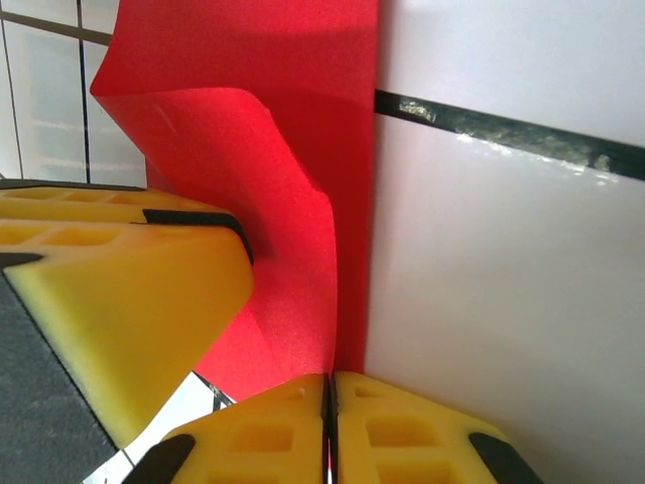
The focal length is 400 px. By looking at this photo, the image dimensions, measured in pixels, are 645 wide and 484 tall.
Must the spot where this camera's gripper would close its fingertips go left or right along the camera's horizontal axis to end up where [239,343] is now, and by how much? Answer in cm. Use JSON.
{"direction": "left", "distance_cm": 2.6}

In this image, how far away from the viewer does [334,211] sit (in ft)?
0.27

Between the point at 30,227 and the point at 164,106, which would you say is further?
the point at 164,106

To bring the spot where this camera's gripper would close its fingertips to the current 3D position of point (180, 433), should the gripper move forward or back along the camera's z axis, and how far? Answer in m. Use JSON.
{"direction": "back", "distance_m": 0.029}

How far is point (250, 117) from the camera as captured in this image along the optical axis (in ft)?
0.27

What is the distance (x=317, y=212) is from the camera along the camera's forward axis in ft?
0.27

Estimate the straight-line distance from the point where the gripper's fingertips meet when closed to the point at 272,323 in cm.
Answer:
2.2

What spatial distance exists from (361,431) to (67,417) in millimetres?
47

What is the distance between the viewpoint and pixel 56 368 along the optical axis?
60mm

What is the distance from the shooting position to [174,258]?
0.237 feet

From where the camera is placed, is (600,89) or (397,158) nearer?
(600,89)

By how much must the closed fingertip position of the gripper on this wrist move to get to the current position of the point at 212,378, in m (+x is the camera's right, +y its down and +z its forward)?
(-0.038, 0.009, 0.037)

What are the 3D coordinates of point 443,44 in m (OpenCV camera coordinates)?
(0.020, -0.032, 0.064)

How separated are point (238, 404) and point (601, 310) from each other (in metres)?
0.06

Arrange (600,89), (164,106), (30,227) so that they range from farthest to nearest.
(164,106)
(30,227)
(600,89)

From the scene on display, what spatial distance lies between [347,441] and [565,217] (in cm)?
4.7

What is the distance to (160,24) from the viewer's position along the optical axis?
0.10m

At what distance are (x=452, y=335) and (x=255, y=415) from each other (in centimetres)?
3.8

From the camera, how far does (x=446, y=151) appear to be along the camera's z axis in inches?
2.63

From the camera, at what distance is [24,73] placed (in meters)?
0.20

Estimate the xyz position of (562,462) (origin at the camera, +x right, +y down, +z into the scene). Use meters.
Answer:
(0.039, 0.035, 0.064)

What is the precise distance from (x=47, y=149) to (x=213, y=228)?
0.548 feet

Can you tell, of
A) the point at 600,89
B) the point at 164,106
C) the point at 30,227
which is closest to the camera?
the point at 600,89

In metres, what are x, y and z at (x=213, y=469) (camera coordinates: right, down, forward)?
(-0.015, 0.032, 0.056)

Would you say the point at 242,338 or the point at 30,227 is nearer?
the point at 30,227

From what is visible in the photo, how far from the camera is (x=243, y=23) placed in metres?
0.09

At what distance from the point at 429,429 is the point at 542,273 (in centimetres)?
3.1
